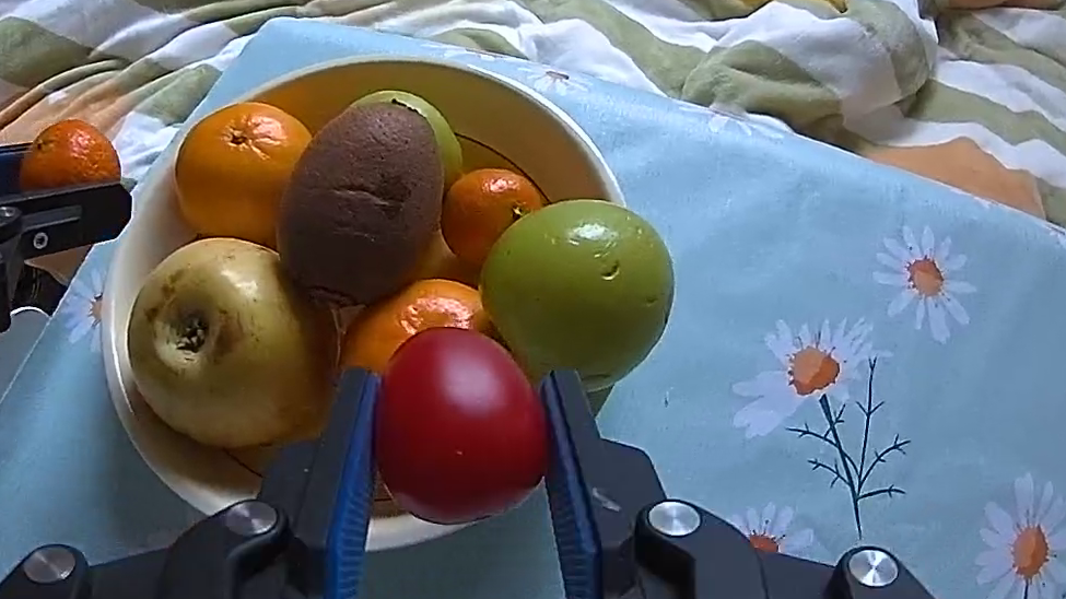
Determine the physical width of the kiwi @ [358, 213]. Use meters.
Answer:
0.047 meters
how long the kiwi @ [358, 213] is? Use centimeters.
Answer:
6.6 centimeters
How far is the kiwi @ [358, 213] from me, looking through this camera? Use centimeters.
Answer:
19.6 centimeters
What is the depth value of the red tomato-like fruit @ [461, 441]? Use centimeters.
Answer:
10.3 centimeters
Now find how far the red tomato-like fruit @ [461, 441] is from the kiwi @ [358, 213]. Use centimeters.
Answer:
10.4 centimeters
